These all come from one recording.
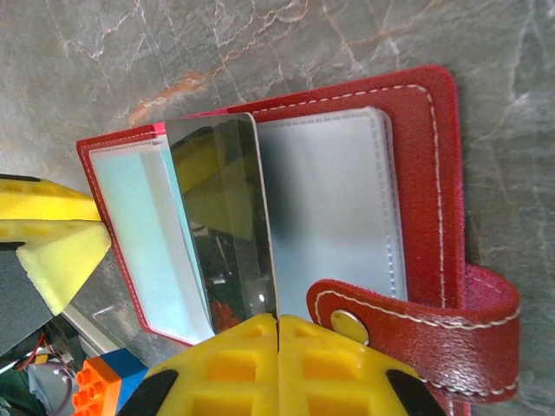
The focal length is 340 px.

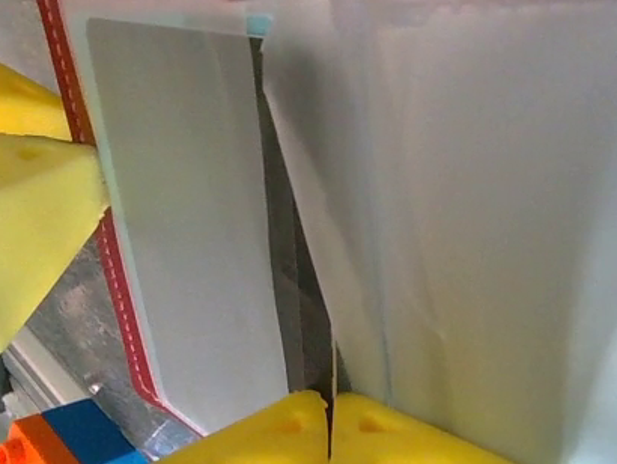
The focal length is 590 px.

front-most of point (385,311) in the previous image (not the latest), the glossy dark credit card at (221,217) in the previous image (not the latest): point (385,311) in the previous image (not the latest)
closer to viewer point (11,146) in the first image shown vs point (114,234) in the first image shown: point (114,234) in the first image shown
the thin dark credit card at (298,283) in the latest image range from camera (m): 0.09
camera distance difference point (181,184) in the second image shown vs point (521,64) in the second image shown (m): 0.05
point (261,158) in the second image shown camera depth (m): 0.08
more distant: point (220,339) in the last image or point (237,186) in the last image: point (220,339) in the last image
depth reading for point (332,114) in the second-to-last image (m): 0.07
